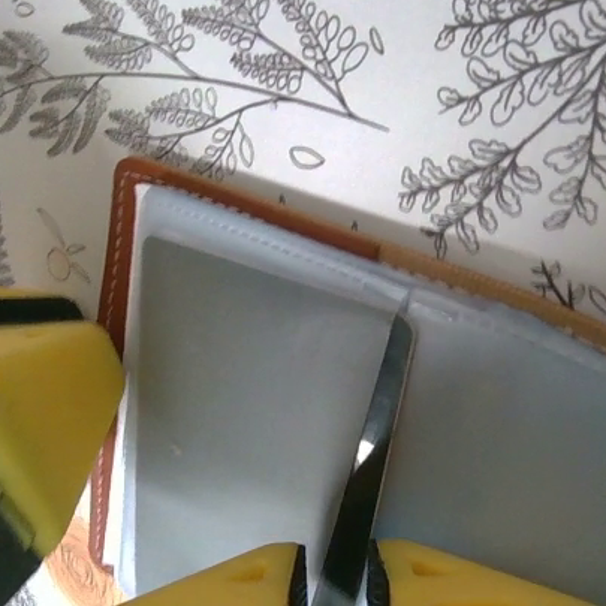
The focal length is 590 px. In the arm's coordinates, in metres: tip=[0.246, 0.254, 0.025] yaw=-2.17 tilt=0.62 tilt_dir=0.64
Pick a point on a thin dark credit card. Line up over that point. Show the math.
Thin dark credit card: pixel (373, 437)
Spot straight below the gripper: (369, 537)
Error right in the image ≈ -0.001 m
Error up in the image ≈ 0.017 m
Image right, in the arm's axes = (cos(yaw), sin(yaw)) = (cos(-2.17), sin(-2.17)) = (-0.564, -0.826)
Image up, in the arm's axes = (-sin(yaw), cos(yaw)) = (0.826, -0.564)
Move = error right × image right + error up × image up = -0.001 × (-0.564, -0.826) + 0.017 × (0.826, -0.564) = (0.015, -0.009) m
New position = tip + move = (0.246, 0.254) + (0.015, -0.009) = (0.261, 0.245) m
Length of the move = √(0.015² + (-0.009)²) = 0.017 m
Lined up before moving (within 0.02 m)? 0.017 < 0.02, so yes
